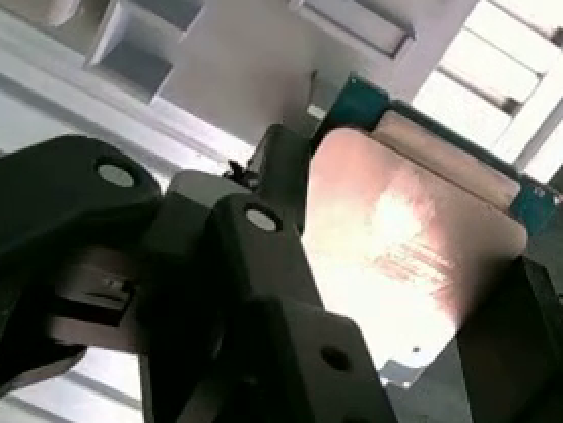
Identify whichever of the spot at (295, 29) and the spot at (326, 236) lies farther from the camera.
A. the spot at (295, 29)
B. the spot at (326, 236)
-> A.
How far off is the spot at (324, 245) from whoever took this picture?
A. 0.075 m
B. 0.145 m
-> B.
Tell me the distance between the camera and the spot at (411, 202).
A. 0.142 m
B. 0.260 m
-> A.
Tell me the distance from the viewpoint to the spot at (37, 245).
A. 0.180 m
B. 0.357 m
C. 0.091 m
D. 0.046 m
-> C.
I need to know if the spot at (476, 354) is closer than 0.2 m to the camera.
A. No
B. Yes
-> B.
The spot at (3, 15) — depth?
A. 0.088 m
B. 0.041 m
C. 0.188 m
D. 0.403 m
-> D.
How far would I have to move to get from the spot at (324, 245) to the spot at (37, 245) in a straight line?
A. 0.018 m
B. 0.034 m
C. 0.065 m
-> C.
